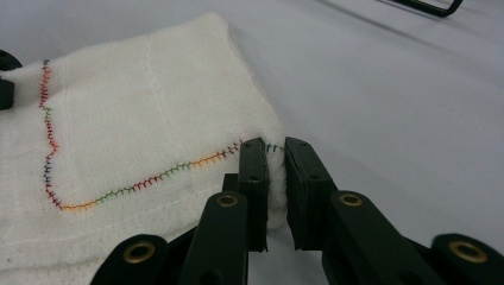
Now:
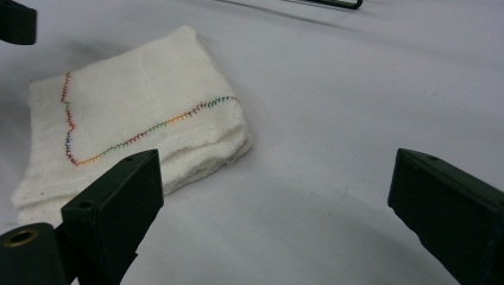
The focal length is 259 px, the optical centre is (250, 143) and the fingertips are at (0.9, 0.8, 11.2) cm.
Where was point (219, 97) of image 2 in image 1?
[266, 137]
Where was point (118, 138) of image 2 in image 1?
[121, 178]
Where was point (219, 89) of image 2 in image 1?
[265, 124]
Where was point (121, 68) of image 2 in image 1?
[122, 64]
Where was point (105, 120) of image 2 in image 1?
[101, 145]
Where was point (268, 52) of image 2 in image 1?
[323, 65]
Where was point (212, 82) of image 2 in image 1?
[255, 111]
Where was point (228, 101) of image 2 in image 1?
[280, 145]
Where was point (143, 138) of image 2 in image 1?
[157, 184]
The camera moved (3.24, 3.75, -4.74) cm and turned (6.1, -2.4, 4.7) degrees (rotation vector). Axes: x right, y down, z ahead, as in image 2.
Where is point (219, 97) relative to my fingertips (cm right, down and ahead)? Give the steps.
In image 1: (266, 137)
Lens distortion: small
Without the rotation = (266, 137) rotated by (-6.1, 2.4, -4.7) degrees = (278, 163)
Disparity in y = 163 - 97 = 66 px
Pixels from centre = 163 - 143 = 20 px
Depth = (focal length * move down - pixels from centre * move ahead) / disparity = (259 * 3.75 - 20 * (-4.74)) / 66 = (971.25 - (-94.8)) / 66 = 1066.05 / 66 = 16.2 cm
Right of the camera = (x - centre x) * depth / focal length = (219 - 250) * 16.2 / 259 = -1.9 cm
Down from the camera = (y - centre y) * depth / focal length = (97 - 143) * 16.2 / 259 = -2.9 cm
Offset = (right, down, depth) - fingertips = (-1.9, -2.9, 16.2) - (0.9, 0.8, 11.2) = (-2.8, -3.7, 5.0) cm
Between the fingers? no
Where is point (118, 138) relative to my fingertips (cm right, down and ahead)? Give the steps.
In image 1: (121, 178)
Lens distortion: small
Without the rotation = (121, 178) rotated by (-6.1, 2.4, -4.7) degrees = (136, 216)
Disparity in y = 216 - 138 = 78 px
Pixels from centre = 216 - 143 = 73 px
Depth = (focal length * move down - pixels from centre * move ahead) / disparity = (259 * 3.75 - 73 * (-4.74)) / 78 = (971.25 - (-346.02)) / 78 = 1317.27 / 78 = 16.9 cm
Right of the camera = (x - centre x) * depth / focal length = (118 - 250) * 16.9 / 259 = -8.6 cm
Down from the camera = (y - centre y) * depth / focal length = (138 - 143) * 16.9 / 259 = -0.3 cm
Offset = (right, down, depth) - fingertips = (-8.6, -0.3, 16.9) - (0.9, 0.8, 11.2) = (-9.5, -1.1, 5.7) cm
Between the fingers? no
